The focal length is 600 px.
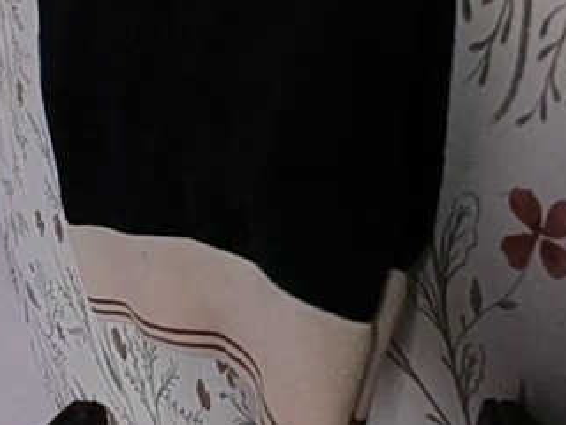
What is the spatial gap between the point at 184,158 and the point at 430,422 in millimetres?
80

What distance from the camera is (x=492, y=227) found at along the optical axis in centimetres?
9.2

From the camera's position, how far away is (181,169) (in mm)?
142

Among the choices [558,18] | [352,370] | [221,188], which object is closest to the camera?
[558,18]

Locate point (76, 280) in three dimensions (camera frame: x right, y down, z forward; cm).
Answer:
(-10.1, 3.5, 28.7)

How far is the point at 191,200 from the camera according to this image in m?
0.14

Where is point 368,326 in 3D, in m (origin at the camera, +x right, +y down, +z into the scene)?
(0.013, 0.018, 0.092)

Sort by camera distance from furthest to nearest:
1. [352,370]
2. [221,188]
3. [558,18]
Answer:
[221,188] → [352,370] → [558,18]

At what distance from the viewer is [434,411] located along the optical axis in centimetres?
11.2

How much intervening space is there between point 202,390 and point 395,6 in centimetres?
14.9

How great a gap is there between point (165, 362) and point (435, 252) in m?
0.14

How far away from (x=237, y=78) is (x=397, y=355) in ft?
0.21

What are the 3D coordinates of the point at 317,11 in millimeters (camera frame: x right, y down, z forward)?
(6, -33, 97)

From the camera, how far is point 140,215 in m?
0.16

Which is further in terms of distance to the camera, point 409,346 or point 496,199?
point 409,346

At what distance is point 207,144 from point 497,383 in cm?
7.7

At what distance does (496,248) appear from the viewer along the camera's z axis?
0.303 feet

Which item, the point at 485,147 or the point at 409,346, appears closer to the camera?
the point at 485,147

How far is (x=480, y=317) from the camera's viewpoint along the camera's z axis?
98mm

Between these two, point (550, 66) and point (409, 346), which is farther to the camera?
point (409, 346)

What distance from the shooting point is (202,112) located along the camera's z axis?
13.0cm

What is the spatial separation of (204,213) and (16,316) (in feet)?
1.21

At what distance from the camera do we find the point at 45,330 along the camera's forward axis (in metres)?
0.39
